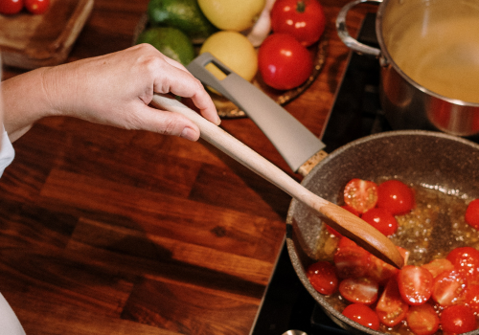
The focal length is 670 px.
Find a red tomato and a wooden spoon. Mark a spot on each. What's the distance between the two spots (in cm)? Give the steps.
Red tomato: at (284, 61), depth ≈ 74.8 cm
Wooden spoon: at (289, 184), depth ≈ 58.7 cm
Gap across the image ≈ 13.2 cm
Depth gap = 74.8 - 58.7 = 16.1 cm
Total distance = sqrt(gap across the image^2 + depth gap^2) = sqrt(13.2^2 + 16.1^2) = 20.8 cm
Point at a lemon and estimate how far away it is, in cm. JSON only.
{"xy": [232, 54], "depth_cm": 76.3}
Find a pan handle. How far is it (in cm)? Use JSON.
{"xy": [263, 114], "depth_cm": 70.1}
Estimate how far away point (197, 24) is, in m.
0.808
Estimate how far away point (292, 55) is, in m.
0.755
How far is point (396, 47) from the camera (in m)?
0.737
